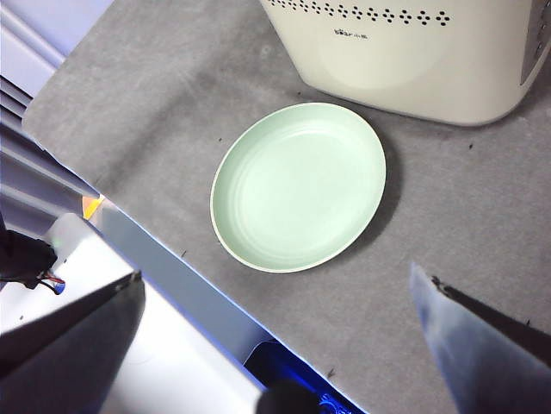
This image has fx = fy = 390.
Tell me the sideways distance I'd have to cover to line up with the plate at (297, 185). Answer in meters. Answer in a sentence.
My estimate is 0.02 meters to the right.
would 0.1 meters of forward travel leave the gripper short of the plate
Answer yes or no.
yes
